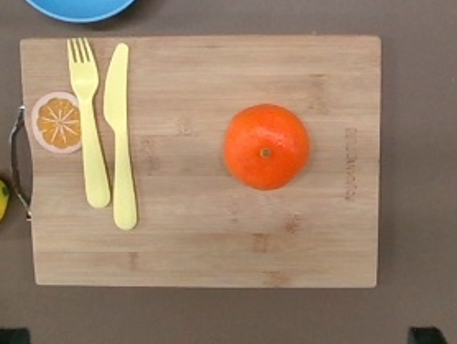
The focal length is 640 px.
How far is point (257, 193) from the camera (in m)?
0.59
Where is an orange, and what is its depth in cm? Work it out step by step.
Location: (265, 142)
Opposite edges: (266, 104), (266, 190)
Apparent span = 190 − 104 = 86 px
Actual span ≈ 7.3 cm
Depth = focal length × actual span ÷ apparent span = 640 × 7.3 ÷ 86 = 54.3 cm
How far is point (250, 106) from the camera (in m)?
0.58
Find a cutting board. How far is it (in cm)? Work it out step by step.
Location: (207, 232)
Opposite edges: (32, 162), (378, 162)
Apparent span = 378 − 32 = 346 px
Actual span ≈ 32.3 cm
Depth = focal length × actual span ÷ apparent span = 640 × 32.3 ÷ 346 = 59.7 cm
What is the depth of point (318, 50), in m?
0.57
